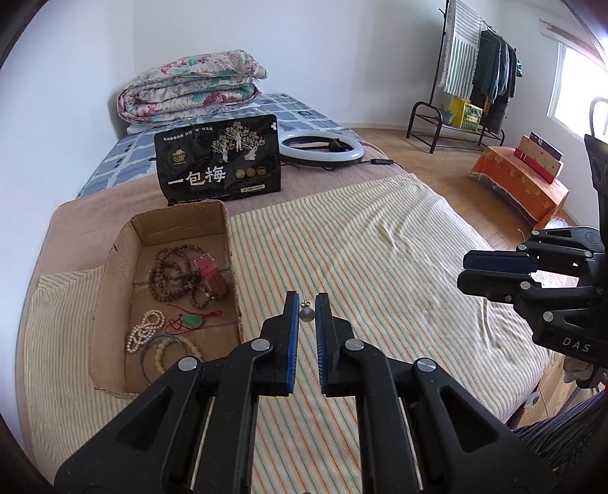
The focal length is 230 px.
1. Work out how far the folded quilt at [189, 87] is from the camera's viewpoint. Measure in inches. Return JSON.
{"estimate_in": 32.8}
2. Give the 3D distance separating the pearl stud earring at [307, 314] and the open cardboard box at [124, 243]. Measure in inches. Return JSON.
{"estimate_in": 12.2}
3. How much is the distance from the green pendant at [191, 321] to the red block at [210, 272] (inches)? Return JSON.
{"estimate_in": 2.8}
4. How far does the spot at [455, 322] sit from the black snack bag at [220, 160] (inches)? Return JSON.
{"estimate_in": 18.7}
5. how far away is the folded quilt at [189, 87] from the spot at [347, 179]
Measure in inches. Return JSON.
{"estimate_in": 36.0}
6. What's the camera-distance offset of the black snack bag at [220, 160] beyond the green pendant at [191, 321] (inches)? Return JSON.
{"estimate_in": 6.0}
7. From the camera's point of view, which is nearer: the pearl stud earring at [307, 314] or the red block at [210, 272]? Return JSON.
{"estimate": "pearl stud earring"}
